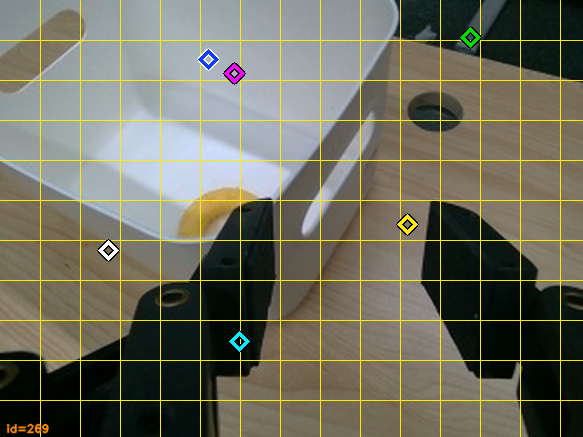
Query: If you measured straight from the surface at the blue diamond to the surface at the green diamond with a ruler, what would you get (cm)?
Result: ~115.9 cm
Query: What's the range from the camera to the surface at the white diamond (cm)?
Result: ~33.0 cm
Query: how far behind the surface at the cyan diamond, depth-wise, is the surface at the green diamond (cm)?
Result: ~113.1 cm
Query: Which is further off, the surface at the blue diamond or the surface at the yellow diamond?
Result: the surface at the blue diamond
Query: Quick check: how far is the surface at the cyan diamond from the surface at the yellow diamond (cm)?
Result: ~24.5 cm
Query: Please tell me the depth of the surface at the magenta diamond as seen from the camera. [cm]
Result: ~34.4 cm
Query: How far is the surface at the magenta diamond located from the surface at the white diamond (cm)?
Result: ~18.0 cm
